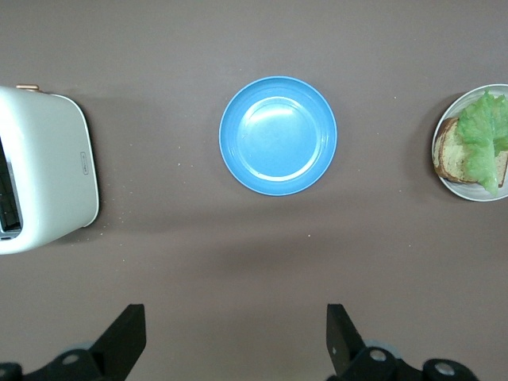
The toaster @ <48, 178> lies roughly 38.1 centimetres from the fingertips.
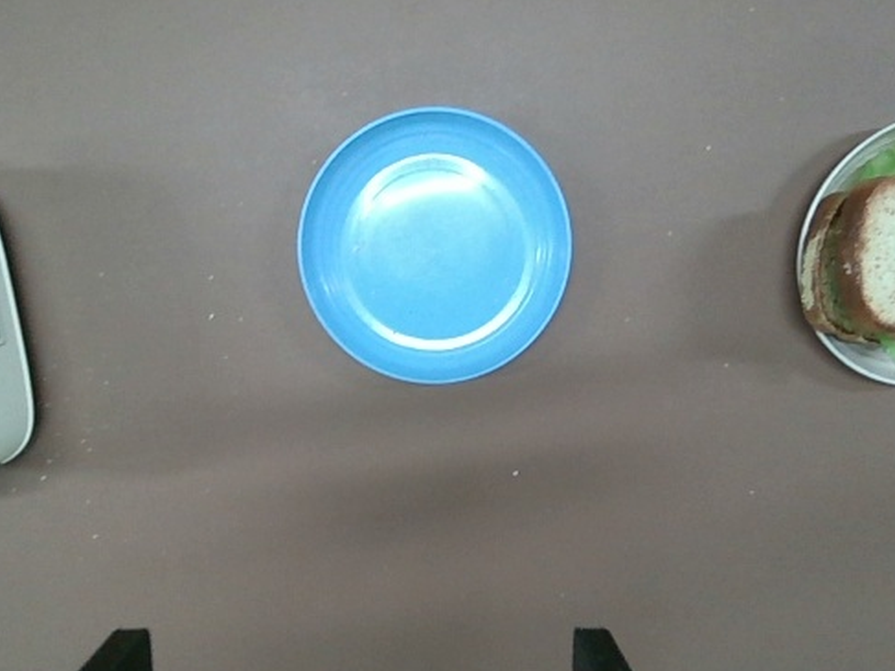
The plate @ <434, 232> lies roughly 40.4 centimetres from the fingertips.
